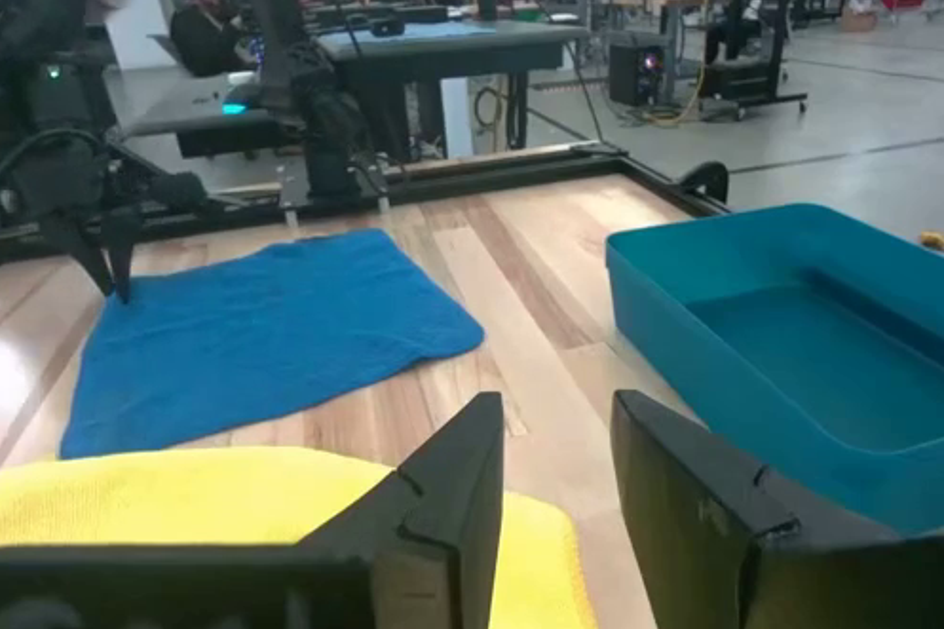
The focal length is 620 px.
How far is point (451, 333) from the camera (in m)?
0.472
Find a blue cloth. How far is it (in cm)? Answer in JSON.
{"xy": [249, 335], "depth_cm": 48.9}
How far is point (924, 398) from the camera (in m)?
0.376
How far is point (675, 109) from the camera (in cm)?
477.0
